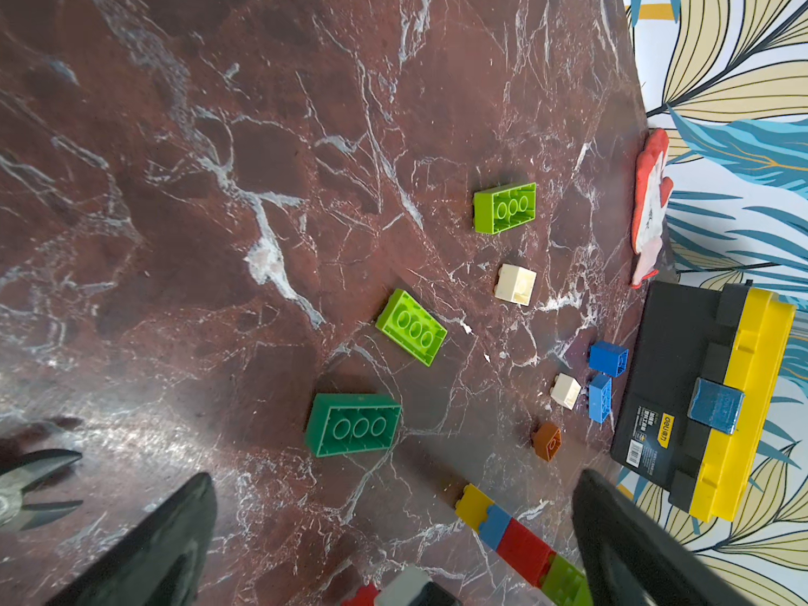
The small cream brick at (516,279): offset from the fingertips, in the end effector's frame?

right 11.4 centimeters, down 6.5 centimeters and forward 24.1 centimeters

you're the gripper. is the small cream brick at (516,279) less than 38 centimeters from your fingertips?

yes

